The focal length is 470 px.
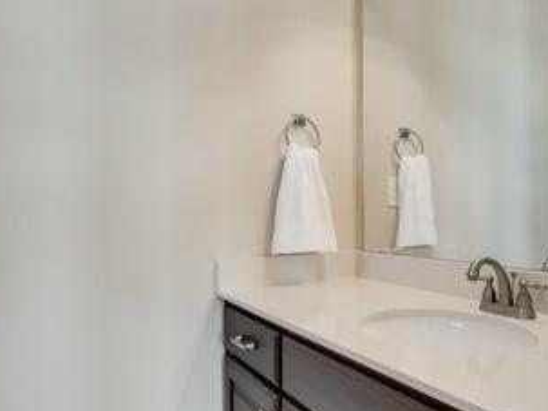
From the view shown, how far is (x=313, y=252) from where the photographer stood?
166cm

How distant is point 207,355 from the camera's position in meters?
1.56

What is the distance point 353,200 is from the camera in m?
1.83

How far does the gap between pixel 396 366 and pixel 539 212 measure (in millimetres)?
691

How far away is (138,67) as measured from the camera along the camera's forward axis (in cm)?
148

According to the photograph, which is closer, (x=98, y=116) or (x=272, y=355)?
(x=272, y=355)

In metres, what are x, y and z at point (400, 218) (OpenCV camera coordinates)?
(0.47, 0.05, 1.64)

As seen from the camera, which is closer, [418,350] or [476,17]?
[418,350]

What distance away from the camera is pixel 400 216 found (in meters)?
1.64

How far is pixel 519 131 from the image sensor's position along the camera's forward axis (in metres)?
1.22

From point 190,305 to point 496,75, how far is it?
1.17 m

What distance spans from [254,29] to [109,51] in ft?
1.52

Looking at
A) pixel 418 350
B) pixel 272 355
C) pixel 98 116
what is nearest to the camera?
pixel 418 350

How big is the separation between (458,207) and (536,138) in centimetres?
34

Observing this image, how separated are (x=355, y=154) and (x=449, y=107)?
0.45m

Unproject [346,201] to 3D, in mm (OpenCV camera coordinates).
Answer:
(297, -13, 1812)

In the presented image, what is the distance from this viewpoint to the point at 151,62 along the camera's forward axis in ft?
4.90

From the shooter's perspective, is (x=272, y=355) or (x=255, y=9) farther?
(x=255, y=9)

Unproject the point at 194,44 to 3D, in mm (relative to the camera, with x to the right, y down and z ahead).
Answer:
(-232, -505, 1547)

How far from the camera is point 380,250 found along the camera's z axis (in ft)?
5.63

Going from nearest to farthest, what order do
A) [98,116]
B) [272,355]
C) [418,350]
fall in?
1. [418,350]
2. [272,355]
3. [98,116]

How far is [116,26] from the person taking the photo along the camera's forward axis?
4.79 ft

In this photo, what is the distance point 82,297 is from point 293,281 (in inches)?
25.8
